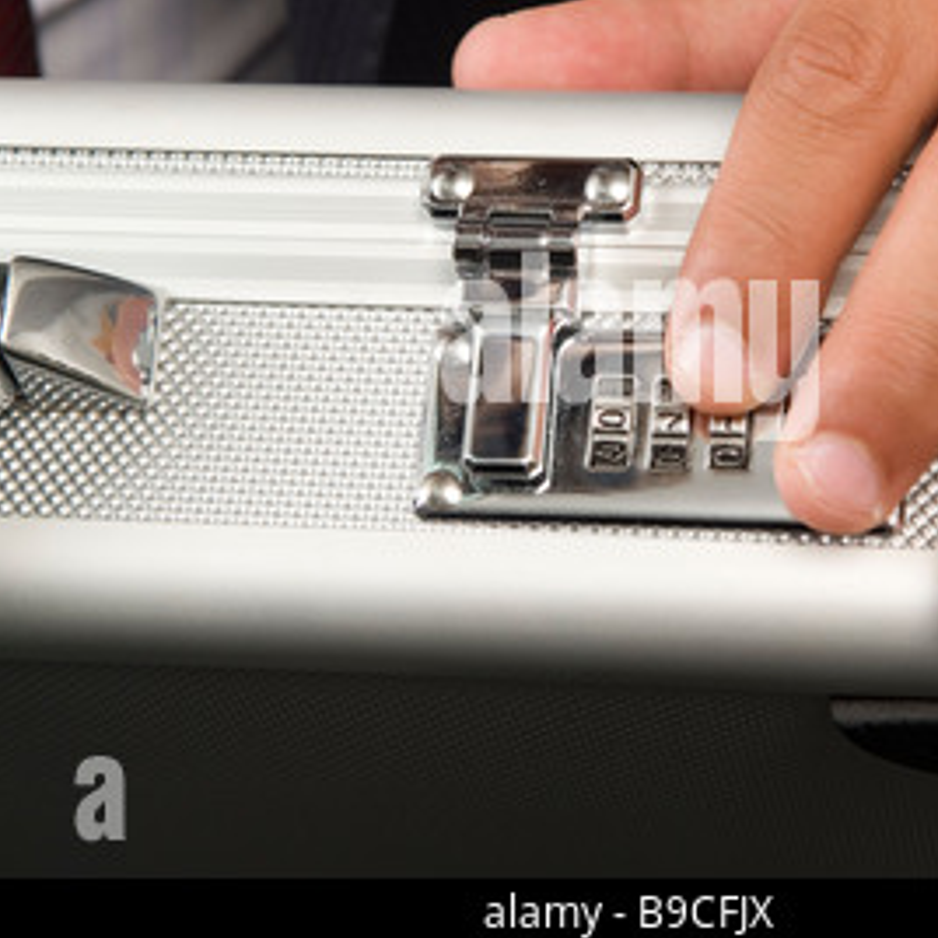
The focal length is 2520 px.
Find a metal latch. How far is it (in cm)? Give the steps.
Location: (565, 369)
Edge pixels: (439, 159), (656, 519)
Size in the image = √((656 - 439)² + (519 - 159)²) = 420 px
True size ≈ 5.0 cm
Distance from the camera = focal length × true size / size in the image = 2520 × 5.0 / 420 = 30.0 cm
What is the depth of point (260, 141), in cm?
31.7
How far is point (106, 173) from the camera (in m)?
0.32
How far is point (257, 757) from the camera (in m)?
0.32
